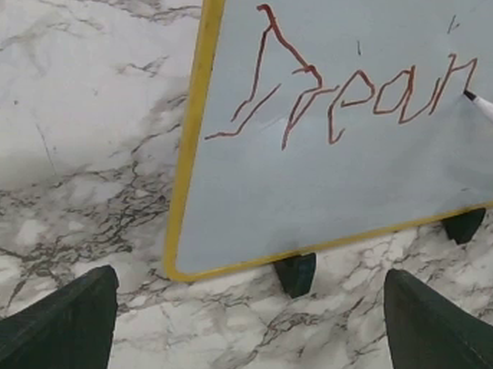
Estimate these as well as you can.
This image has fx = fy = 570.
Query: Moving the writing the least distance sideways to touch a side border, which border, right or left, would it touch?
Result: right
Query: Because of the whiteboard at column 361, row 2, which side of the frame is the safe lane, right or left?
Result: left
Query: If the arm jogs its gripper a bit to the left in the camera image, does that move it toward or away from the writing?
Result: away from
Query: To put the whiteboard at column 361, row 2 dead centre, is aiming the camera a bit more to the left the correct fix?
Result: no
